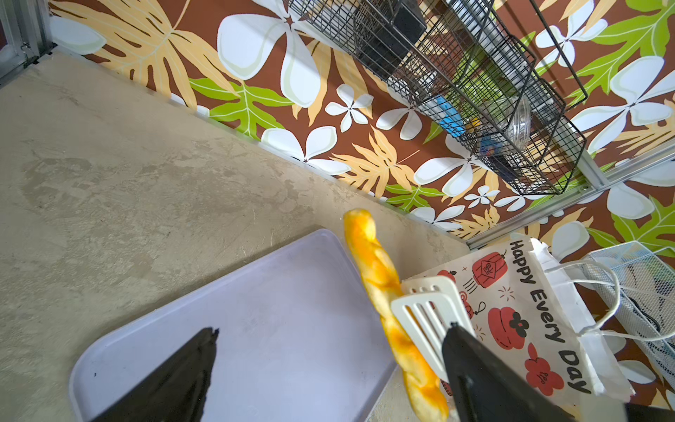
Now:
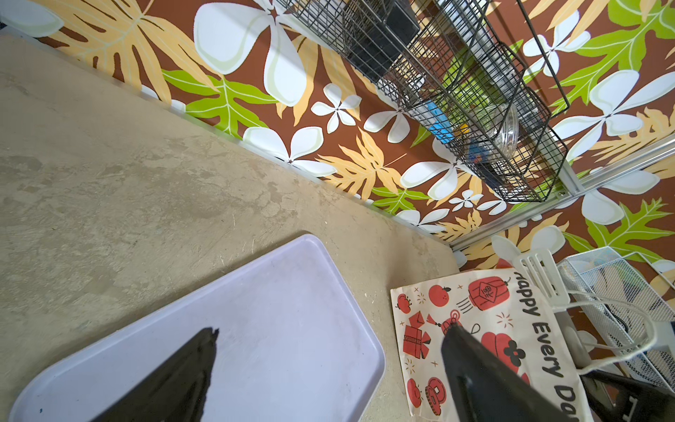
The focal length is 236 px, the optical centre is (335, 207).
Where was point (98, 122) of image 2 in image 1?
[136, 127]
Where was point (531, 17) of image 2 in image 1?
[541, 9]
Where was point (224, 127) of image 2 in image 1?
[244, 130]
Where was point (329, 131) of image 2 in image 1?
[342, 130]
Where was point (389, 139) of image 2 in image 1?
[402, 136]
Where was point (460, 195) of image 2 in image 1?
[476, 191]
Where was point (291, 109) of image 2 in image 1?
[306, 110]
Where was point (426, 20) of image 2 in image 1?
[435, 18]
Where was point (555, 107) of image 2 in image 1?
[573, 98]
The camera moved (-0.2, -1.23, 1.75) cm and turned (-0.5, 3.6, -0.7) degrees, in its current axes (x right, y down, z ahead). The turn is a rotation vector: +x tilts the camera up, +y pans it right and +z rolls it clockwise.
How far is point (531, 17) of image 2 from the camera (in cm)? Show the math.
In image 1: (541, 9)
Lens distortion: small, but non-square pixels can throw off triangulation
Depth by eye ~ 36.3 cm
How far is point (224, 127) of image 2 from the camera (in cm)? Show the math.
In image 1: (244, 130)
Lens distortion: small
Corrected for the turn = (244, 130) rotated by (0.5, -3.6, 0.7) degrees = (227, 124)
Disparity in x = 227 - 224 = 3 px, too small to triangulate
Depth by eye ~ 48.4 cm
